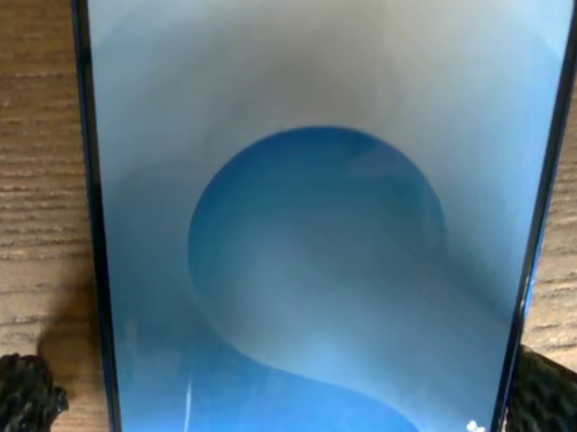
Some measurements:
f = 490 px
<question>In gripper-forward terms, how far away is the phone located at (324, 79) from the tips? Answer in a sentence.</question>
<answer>Along the gripper's pointing direction, the phone located at (324, 79) lies ahead of the fingertips by 8 millimetres.</answer>
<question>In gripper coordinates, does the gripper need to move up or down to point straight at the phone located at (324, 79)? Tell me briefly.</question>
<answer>Shift up.</answer>
